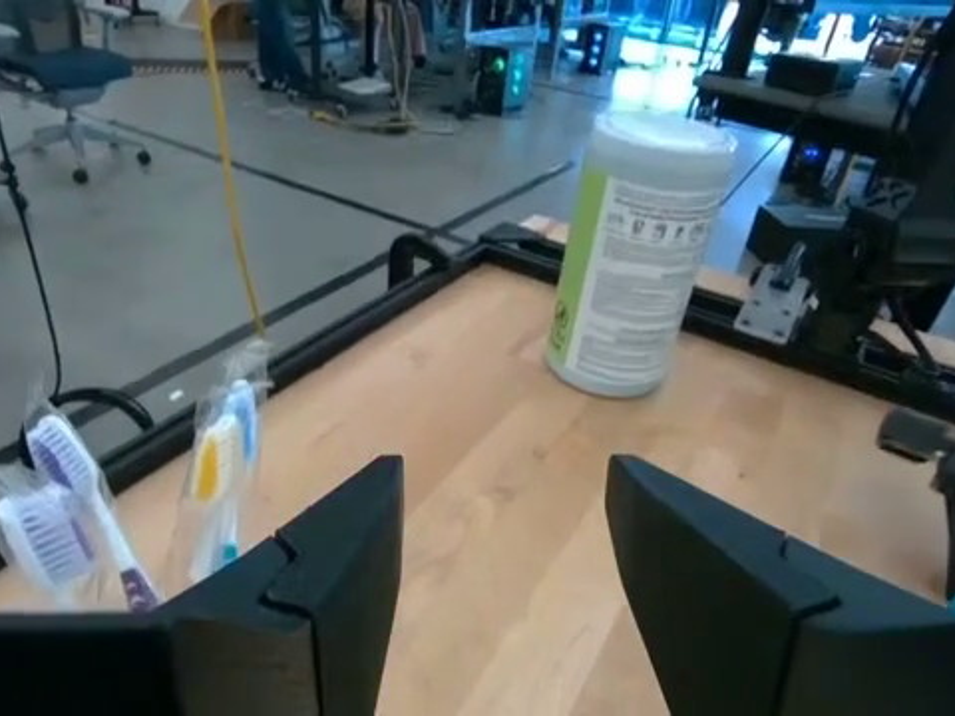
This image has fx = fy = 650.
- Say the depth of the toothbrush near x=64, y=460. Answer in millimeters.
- I'd estimate 233 millimeters.
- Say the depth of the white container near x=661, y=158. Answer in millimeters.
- I'd estimate 437 millimeters.
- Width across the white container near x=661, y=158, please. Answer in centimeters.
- 9.9 centimeters
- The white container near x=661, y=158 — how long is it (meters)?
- Estimated 0.221 meters.
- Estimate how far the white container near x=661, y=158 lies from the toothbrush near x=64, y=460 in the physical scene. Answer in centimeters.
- About 39.3 centimeters apart.
